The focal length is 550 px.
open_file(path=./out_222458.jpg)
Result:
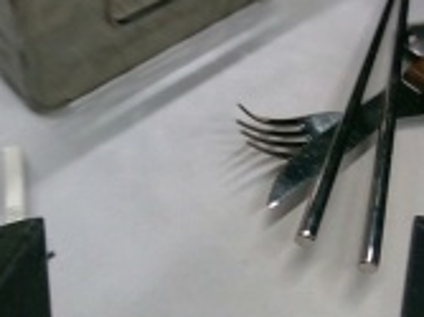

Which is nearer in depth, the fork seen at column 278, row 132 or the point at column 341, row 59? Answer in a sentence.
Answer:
The fork seen at column 278, row 132 is the nearer one.
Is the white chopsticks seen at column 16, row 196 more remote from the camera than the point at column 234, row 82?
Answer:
no
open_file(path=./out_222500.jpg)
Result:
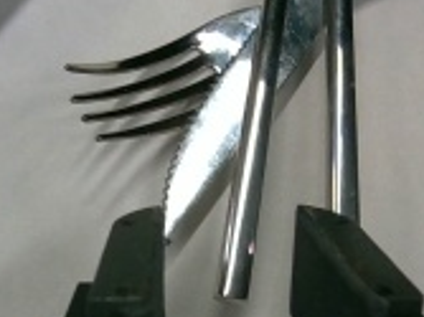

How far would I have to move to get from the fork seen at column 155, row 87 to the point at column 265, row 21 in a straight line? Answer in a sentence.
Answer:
It's about 1.3 in.
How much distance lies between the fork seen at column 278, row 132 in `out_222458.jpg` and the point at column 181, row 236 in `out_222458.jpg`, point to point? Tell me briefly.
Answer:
Approximately 2.6 in.
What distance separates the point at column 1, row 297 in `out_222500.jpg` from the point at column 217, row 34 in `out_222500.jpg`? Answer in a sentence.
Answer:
The distance is about 3.4 in.
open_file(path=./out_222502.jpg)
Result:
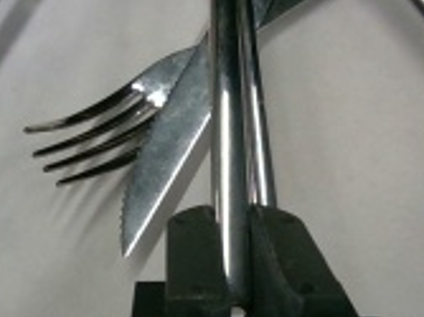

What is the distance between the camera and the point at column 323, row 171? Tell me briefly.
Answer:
Depth: 6.5 in.
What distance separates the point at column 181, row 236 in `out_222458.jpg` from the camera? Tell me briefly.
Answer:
About 8.1 in.
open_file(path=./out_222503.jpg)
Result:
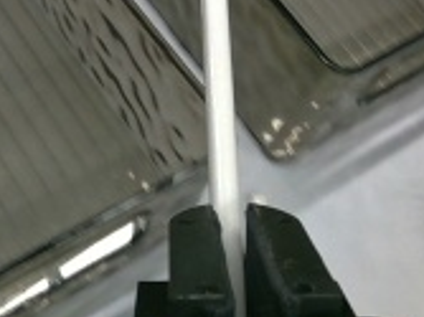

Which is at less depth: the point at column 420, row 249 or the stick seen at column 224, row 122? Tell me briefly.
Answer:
The stick seen at column 224, row 122.
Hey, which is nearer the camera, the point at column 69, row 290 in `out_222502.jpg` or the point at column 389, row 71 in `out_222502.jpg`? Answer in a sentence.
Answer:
That's the point at column 69, row 290 in `out_222502.jpg`.
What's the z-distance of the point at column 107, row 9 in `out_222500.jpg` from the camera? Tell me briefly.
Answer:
Looks like 6.0 in.
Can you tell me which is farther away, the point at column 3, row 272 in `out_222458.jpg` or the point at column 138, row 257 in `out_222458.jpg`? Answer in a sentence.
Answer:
The point at column 138, row 257 in `out_222458.jpg` is farther.
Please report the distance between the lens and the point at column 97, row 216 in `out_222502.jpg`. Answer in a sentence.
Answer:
I'd estimate 6.3 in.
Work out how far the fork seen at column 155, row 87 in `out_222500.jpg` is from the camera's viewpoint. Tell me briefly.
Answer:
Roughly 5.6 in.
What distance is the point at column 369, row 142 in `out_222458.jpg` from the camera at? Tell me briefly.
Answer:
Approximately 9.9 in.
